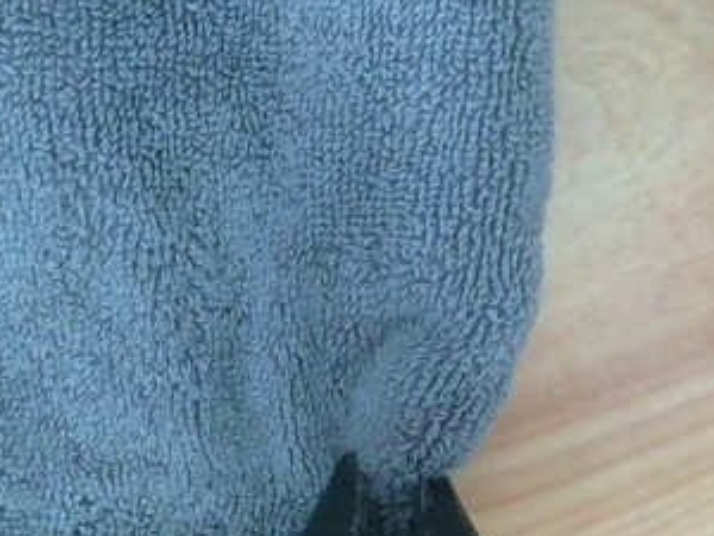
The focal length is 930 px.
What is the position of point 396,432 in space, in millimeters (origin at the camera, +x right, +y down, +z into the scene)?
(6, 23, 131)

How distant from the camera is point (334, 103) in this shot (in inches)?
5.42

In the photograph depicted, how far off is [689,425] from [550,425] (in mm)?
25

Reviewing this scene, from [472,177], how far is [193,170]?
0.135 ft

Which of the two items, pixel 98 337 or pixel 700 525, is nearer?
pixel 98 337

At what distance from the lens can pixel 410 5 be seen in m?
0.134

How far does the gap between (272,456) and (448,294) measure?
3.8 centimetres

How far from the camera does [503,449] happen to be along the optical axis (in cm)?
16.3

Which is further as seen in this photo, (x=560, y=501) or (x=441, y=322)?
(x=560, y=501)

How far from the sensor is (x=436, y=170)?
13.3 centimetres

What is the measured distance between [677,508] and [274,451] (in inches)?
3.01

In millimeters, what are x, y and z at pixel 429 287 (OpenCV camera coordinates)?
(10, 3, 131)

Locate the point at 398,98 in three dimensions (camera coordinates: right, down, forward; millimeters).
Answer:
(6, -24, 134)

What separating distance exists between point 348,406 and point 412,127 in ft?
0.135

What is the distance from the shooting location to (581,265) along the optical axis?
156mm

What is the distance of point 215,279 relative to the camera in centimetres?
14.2

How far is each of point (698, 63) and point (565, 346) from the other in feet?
0.166

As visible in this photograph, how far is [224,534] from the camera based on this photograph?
0.146m

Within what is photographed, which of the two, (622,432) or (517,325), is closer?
(517,325)

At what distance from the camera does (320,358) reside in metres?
0.139

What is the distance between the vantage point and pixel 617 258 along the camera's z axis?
156 millimetres
